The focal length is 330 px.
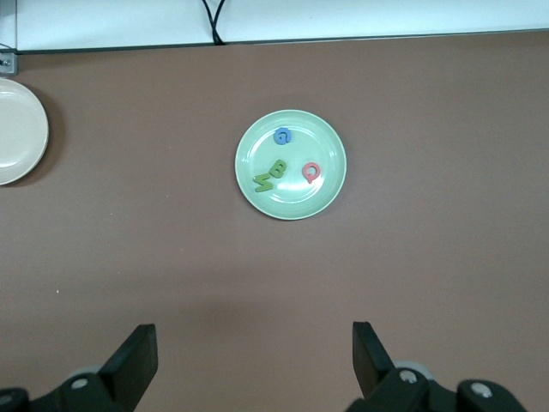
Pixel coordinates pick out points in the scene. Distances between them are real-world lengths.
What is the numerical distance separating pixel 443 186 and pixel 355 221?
0.176 meters

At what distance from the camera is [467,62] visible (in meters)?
0.627

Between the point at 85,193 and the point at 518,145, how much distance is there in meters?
0.815

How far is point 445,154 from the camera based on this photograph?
616mm

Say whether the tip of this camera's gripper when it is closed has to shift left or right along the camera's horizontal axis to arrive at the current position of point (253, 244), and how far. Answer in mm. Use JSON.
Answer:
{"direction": "left", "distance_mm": 31}

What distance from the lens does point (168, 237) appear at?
609 millimetres

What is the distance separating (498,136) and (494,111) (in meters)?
0.048

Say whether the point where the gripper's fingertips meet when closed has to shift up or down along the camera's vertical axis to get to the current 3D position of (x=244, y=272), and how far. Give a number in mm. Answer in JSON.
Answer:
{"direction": "down", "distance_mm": 59}

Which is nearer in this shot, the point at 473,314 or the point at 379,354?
the point at 379,354

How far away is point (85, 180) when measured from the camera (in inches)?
24.21

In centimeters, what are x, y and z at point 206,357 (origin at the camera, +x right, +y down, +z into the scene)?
(-12.7, 27.1, 59.6)

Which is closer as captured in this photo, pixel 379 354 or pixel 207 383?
pixel 379 354

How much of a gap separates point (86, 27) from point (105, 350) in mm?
613

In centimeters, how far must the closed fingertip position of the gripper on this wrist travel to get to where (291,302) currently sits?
45.3

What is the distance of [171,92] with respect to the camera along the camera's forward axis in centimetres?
62.4

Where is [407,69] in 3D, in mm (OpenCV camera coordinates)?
(247, -261, 626)

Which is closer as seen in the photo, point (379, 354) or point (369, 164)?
point (379, 354)

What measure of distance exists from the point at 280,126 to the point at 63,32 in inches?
18.13

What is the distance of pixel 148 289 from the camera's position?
23.76 inches

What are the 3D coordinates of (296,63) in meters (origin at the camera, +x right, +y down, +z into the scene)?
(0.037, -0.273, 0.627)

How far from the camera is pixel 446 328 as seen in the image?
1.962 ft

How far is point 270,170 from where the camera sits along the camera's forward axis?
60.6 centimetres

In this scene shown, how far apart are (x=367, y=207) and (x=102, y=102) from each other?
535 millimetres

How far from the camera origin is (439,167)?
24.20 inches

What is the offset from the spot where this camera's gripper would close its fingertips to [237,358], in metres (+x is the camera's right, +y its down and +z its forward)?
(-0.060, 0.212, 0.432)
